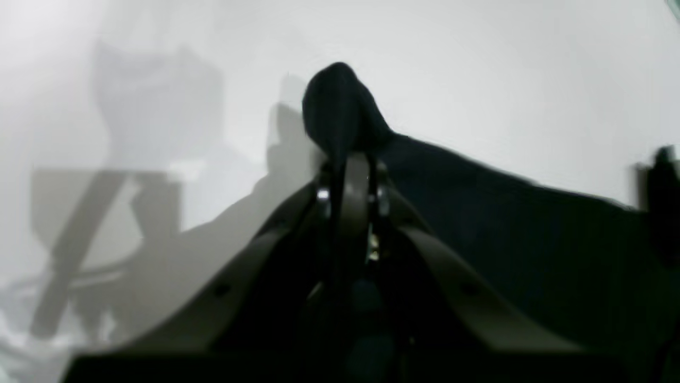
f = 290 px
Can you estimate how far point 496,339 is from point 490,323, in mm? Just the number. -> 4
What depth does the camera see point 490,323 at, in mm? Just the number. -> 54
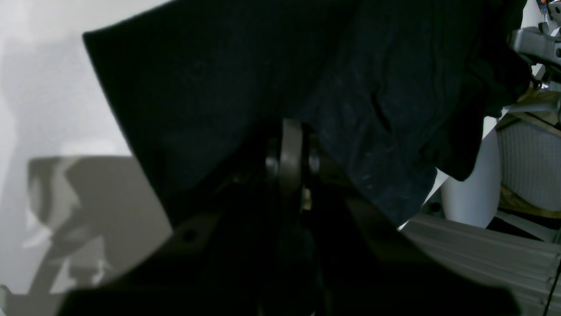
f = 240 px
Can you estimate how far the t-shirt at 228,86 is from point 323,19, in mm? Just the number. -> 82
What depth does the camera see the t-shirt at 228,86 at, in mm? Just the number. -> 135
